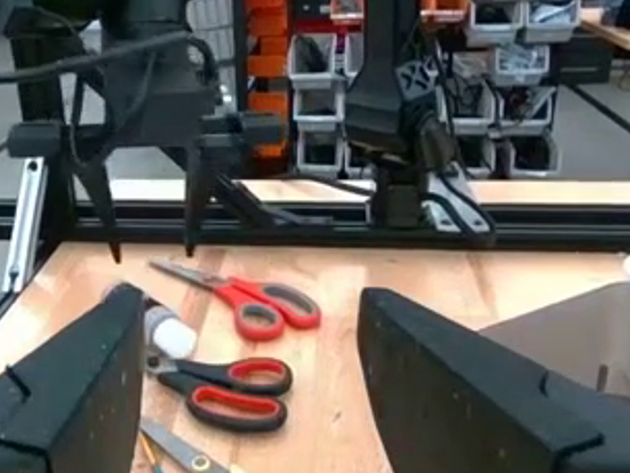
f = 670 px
Please report the distance between the lens and the surface at (228, 449).
A. 94 centimetres
B. 44 centimetres
B. 44 centimetres
What is the distance between the camera and the surface at (430, 296)?
A. 98 centimetres
B. 155 centimetres
C. 62 centimetres
C. 62 centimetres
The surface at (253, 236) closer than 100 centimetres to the lens?
A. Yes
B. No
A. Yes
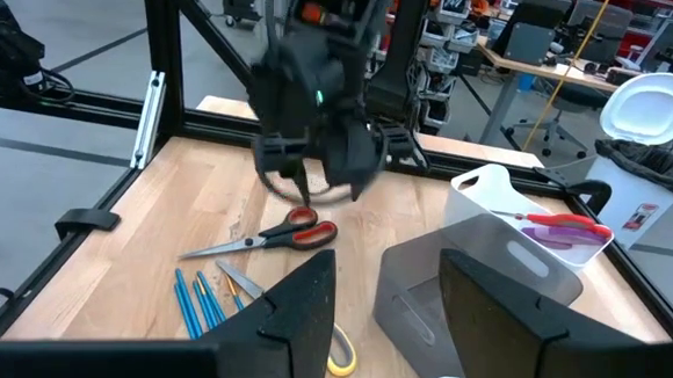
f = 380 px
Please report the distance between the lens and the surface at (447, 181).
A. 68 centimetres
B. 37 centimetres
C. 124 centimetres
D. 225 centimetres
A. 68 centimetres
What is the distance between the camera and the surface at (606, 109)?
A. 403 centimetres
B. 85 centimetres
C. 185 centimetres
D. 880 centimetres
C. 185 centimetres
The surface at (120, 63) closer than 100 centimetres to the lens?
A. Yes
B. No
B. No
